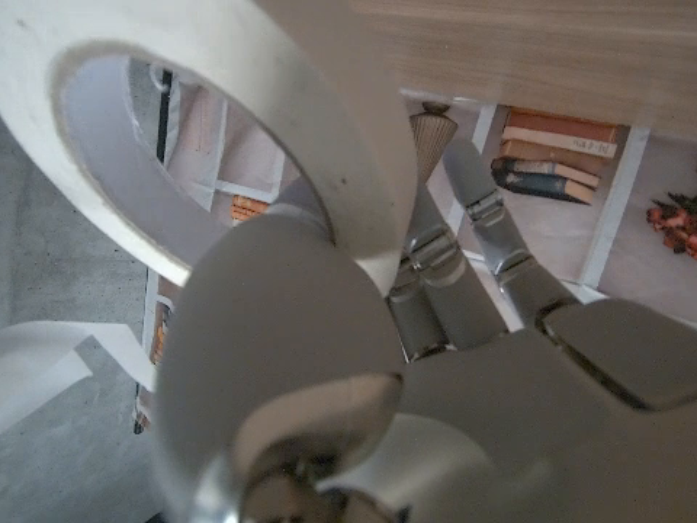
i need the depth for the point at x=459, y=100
44.9 centimetres, roughly.
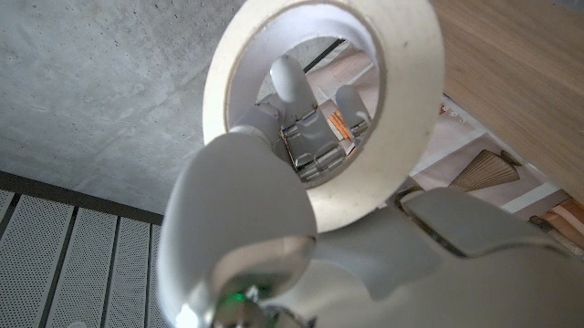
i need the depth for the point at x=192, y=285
4.0 centimetres, roughly.
